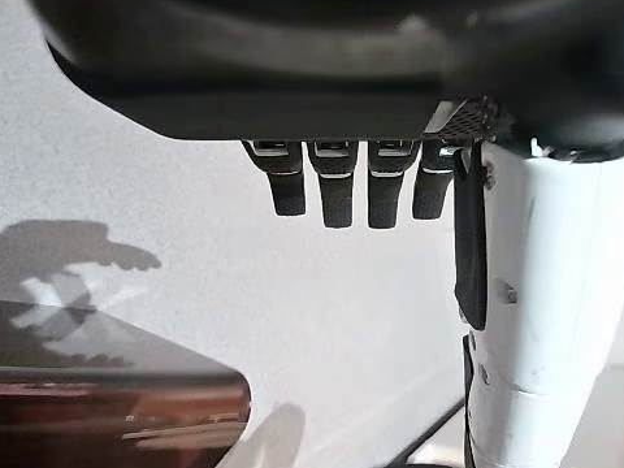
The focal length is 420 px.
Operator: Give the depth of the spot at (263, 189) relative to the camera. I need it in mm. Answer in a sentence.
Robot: Measured from the camera, the spot at (263, 189) is 785 mm away.
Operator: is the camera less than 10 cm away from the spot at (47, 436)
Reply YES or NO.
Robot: NO
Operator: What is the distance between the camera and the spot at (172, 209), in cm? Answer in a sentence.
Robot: In this image, the depth of the spot at (172, 209) is roughly 66.1 cm.
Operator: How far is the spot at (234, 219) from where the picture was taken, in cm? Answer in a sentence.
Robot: Seen from the camera, the spot at (234, 219) lies at a depth of 73.8 cm.
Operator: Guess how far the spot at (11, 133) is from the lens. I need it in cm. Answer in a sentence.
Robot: The estimated depth of the spot at (11, 133) from the camera is 53.6 cm.
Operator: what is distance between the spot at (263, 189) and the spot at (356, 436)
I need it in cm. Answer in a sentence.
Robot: The 3D distance between the spot at (263, 189) and the spot at (356, 436) comes to 54.3 cm.
